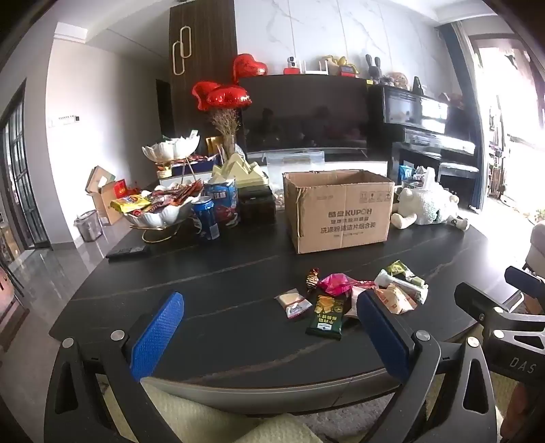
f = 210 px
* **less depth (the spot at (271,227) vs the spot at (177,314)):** spot at (177,314)
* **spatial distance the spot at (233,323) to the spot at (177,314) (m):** 0.24
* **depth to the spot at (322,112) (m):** 1.62
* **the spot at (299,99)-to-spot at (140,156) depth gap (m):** 1.12
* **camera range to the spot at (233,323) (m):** 0.31
